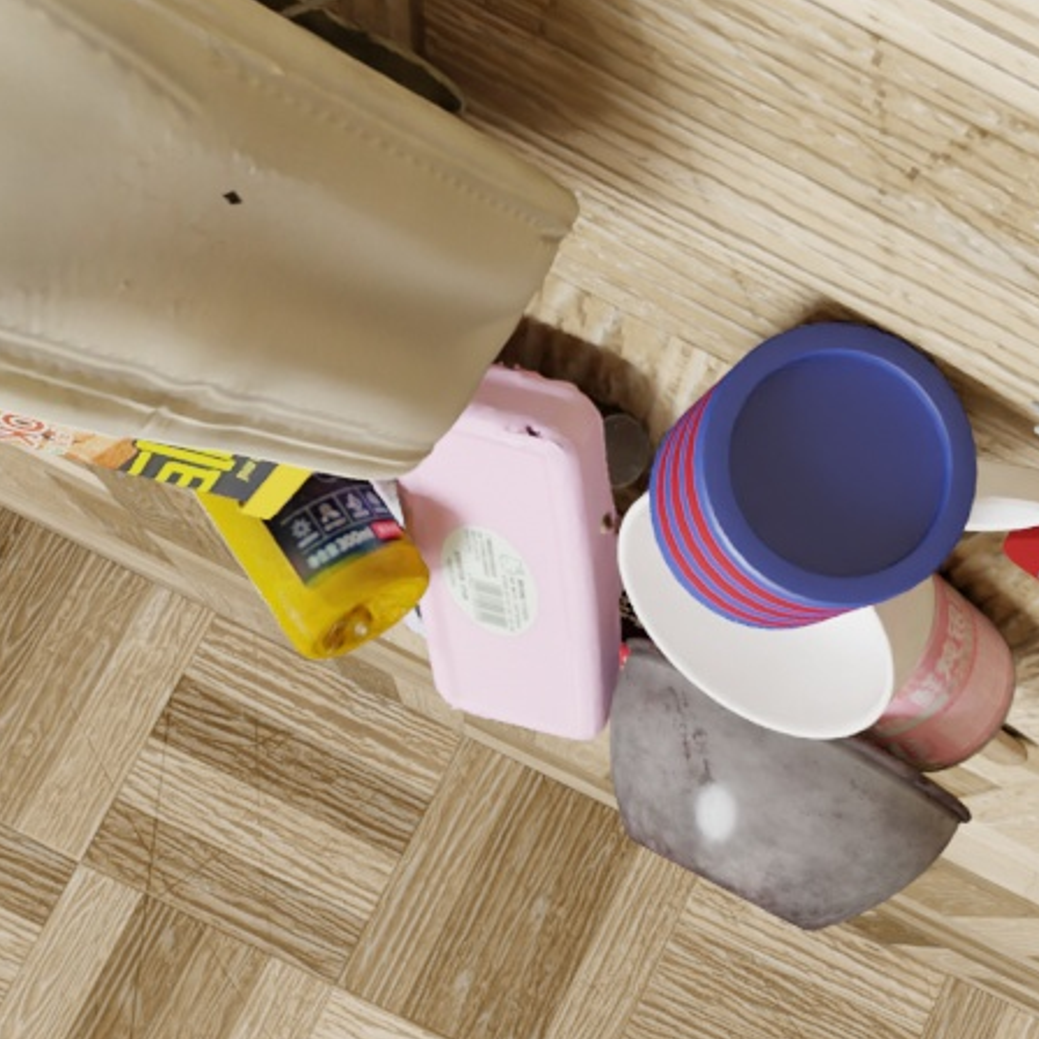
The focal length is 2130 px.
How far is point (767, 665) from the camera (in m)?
0.67
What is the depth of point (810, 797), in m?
0.76
